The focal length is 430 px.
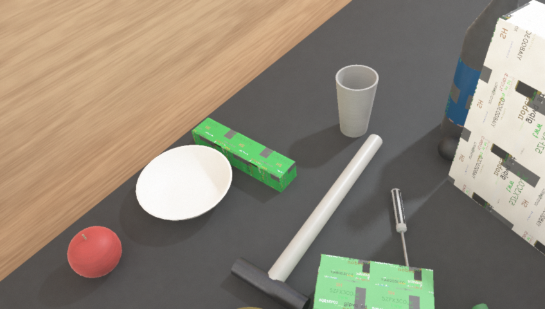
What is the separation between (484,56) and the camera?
0.604 metres

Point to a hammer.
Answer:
(304, 237)

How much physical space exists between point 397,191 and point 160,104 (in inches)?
18.95

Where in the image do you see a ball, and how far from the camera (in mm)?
[448,147], 683 mm

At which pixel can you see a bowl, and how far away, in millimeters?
(184, 182), 721 millimeters

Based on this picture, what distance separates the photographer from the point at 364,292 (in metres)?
0.487

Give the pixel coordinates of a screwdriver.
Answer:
[400,217]

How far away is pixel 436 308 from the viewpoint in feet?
1.790

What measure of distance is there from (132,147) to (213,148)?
0.199m

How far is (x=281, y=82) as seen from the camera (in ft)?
2.919

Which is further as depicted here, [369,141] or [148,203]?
[369,141]

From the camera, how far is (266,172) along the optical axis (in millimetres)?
682

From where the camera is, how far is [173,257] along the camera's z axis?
630mm

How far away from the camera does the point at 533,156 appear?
525 millimetres

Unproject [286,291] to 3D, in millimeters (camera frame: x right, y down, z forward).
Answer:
(18, 174, 550)

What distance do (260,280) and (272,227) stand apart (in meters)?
0.102

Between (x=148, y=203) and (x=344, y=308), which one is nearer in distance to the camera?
(x=344, y=308)

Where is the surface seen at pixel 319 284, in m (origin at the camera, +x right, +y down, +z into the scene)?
(0.054, 0.149, 0.498)

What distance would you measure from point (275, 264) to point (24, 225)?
17.55 inches

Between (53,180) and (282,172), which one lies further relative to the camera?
(53,180)

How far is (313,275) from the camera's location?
591 millimetres
